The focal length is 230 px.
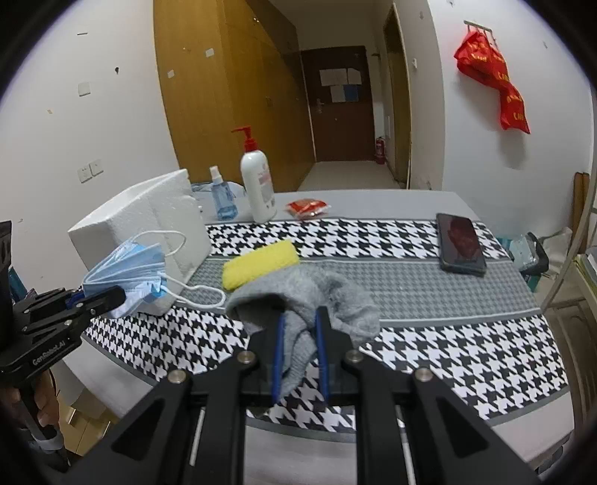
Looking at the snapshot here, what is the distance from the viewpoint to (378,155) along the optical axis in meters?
3.248

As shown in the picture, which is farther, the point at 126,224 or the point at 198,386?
the point at 126,224

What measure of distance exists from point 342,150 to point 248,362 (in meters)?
3.975

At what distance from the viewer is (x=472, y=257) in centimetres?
26.7

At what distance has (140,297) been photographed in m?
0.154

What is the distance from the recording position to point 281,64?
1.946 metres

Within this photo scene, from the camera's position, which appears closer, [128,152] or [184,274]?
[184,274]

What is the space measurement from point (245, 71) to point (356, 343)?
1880 mm

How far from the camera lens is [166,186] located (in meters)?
0.279

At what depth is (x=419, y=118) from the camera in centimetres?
133.3

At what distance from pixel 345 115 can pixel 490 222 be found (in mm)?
2930

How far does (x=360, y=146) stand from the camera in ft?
11.263

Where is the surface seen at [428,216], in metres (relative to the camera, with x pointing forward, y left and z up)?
(0.401, -0.258, 0.075)

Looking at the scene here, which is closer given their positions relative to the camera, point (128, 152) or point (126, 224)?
point (126, 224)

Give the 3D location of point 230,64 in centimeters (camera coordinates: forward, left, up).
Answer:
(107.3, 45.9, 125.6)

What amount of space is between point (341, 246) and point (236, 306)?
257mm

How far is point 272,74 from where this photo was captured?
1.735 m

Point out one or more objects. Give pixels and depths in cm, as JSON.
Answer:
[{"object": "grey sock", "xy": [313, 299], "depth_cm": 11.5}, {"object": "yellow sponge", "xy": [259, 262], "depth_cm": 32.0}, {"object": "grey worktop", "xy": [391, 201], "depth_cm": 46.6}, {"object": "houndstooth runner", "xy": [466, 354], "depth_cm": 17.2}]
